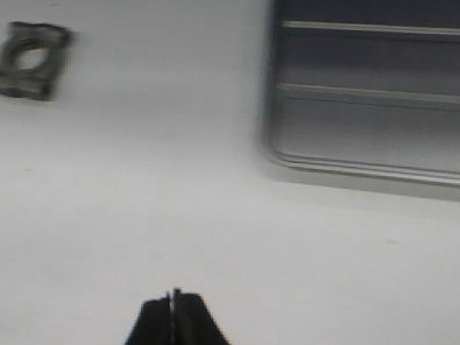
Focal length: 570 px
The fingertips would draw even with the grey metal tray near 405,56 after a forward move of 24.1 cm.
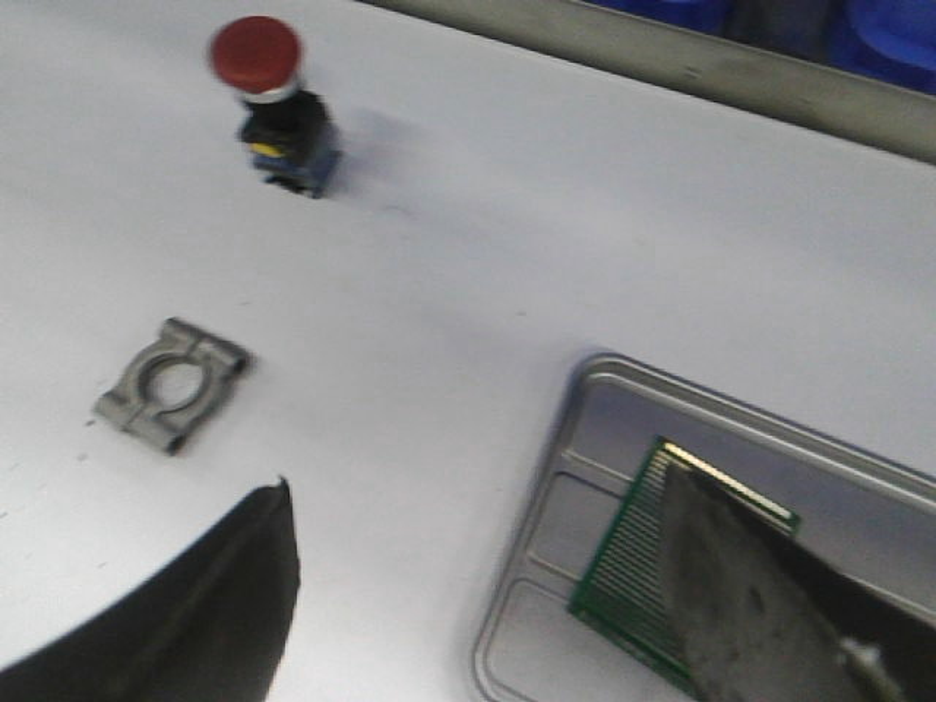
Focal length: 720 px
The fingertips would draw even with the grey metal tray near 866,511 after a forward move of 14.4 cm.
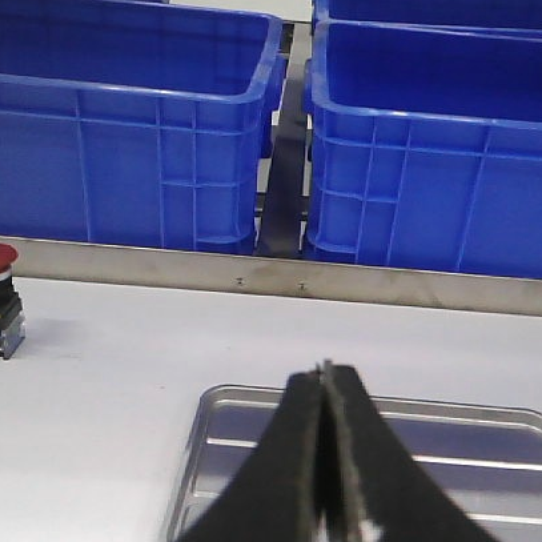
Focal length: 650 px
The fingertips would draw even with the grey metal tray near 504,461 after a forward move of 23.9 cm.
